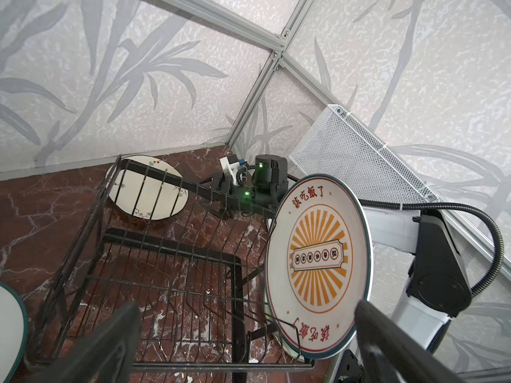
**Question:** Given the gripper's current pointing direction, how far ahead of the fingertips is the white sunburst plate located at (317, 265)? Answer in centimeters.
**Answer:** About 13.8 centimeters, forward only.

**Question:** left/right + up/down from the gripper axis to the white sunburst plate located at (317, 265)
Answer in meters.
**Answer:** The sideways and vertical offset from the gripper's axis to the white sunburst plate located at (317, 265) is 0.088 meters to the right and 0.112 meters down.

